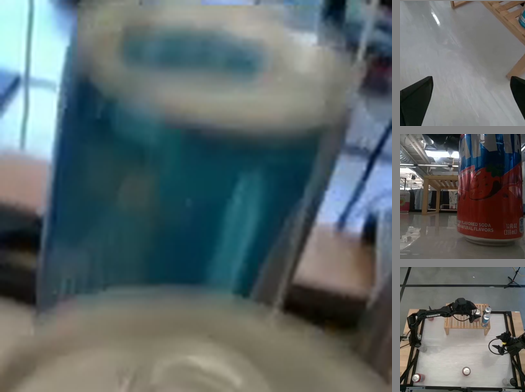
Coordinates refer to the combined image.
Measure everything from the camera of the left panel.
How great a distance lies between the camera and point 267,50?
0.510 ft

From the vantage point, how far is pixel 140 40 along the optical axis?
149 millimetres

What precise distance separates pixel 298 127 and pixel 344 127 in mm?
12

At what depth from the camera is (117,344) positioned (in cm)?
10.0

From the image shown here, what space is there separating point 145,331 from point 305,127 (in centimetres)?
5.2

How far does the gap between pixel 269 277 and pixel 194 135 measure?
0.03 meters

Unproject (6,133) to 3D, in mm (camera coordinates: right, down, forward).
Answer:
(-521, -170, 2271)

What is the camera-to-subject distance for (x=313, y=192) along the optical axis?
0.15m

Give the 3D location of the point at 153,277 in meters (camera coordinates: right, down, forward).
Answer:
(-0.008, 0.014, 0.147)

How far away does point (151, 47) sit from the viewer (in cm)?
14.8

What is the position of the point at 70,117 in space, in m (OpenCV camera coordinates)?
(-0.023, -0.014, 0.149)

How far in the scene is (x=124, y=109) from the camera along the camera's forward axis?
138 mm

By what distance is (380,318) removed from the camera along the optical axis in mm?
149

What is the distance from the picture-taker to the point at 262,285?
0.15 metres

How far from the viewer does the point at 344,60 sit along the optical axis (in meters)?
0.16
